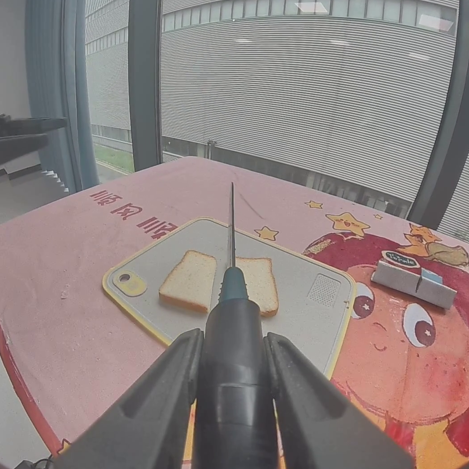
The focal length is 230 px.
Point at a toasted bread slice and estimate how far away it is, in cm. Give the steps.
Pixel: (186, 288)
Edge pixels: (168, 273), (212, 285)
Apparent size = √((212 - 168)² + (285 - 273)²) = 46 px
Actual size ≈ 5.0 cm
Depth = focal length · actual size / apparent size = 230 · 5.0 / 46 = 25.0 cm
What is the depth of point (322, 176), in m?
0.943
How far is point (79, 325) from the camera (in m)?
0.194
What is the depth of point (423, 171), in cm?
70.1
